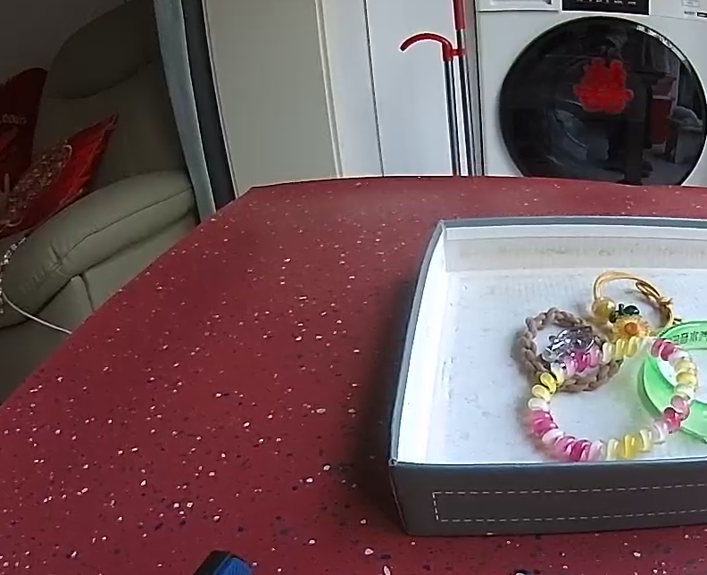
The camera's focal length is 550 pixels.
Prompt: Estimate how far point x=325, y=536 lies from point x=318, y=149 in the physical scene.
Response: 103.3 cm

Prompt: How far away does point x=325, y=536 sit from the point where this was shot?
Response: 18.8 cm

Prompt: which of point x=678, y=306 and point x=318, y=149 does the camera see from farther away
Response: Point x=318, y=149

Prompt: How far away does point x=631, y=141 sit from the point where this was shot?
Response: 115.6 cm

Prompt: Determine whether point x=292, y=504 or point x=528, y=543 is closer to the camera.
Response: Point x=528, y=543

